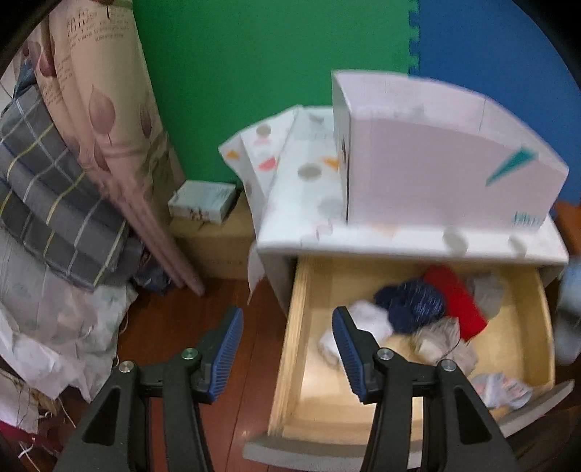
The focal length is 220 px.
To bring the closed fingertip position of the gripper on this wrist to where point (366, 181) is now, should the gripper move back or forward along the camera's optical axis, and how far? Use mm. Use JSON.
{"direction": "forward", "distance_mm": 39}

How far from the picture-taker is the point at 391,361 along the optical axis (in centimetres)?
7.0

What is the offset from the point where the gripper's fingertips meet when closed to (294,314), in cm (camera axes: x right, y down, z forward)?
(0.9, 3.5, 10.6)

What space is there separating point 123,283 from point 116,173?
1.513 feet

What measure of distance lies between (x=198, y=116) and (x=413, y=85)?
52.0 centimetres

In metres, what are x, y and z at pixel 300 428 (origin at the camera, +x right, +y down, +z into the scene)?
(0.013, 0.170, 0.162)

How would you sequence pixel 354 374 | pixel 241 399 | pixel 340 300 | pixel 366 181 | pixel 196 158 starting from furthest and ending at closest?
1. pixel 196 158
2. pixel 241 399
3. pixel 340 300
4. pixel 366 181
5. pixel 354 374

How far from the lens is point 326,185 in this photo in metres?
0.256

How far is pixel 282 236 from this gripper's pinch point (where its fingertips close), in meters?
0.102

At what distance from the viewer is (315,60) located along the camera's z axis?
36.1cm

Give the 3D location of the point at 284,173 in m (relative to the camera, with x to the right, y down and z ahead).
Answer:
(-0.002, -0.101, 0.282)

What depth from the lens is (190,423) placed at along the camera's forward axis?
0.145ft

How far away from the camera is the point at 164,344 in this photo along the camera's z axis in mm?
624

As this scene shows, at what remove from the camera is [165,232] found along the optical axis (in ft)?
1.526

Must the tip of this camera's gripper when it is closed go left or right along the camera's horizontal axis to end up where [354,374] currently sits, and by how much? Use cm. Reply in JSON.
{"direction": "right", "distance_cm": 2.7}

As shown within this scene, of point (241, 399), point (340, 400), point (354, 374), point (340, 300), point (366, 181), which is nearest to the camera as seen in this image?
point (354, 374)

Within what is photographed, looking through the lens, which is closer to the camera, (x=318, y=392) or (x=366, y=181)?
(x=366, y=181)

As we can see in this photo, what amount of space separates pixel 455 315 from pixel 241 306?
58.9 cm

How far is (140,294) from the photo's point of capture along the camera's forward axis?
0.754 m

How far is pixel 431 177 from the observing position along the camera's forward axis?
0.152m

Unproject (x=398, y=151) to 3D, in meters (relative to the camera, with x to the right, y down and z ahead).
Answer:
(0.085, -0.075, 0.142)

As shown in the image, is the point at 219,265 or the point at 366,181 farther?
the point at 219,265

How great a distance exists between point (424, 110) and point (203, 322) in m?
0.793

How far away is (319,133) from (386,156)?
0.755 feet

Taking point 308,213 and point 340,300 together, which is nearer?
point 308,213

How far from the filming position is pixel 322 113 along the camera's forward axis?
0.391 metres

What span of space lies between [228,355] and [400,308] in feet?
0.761
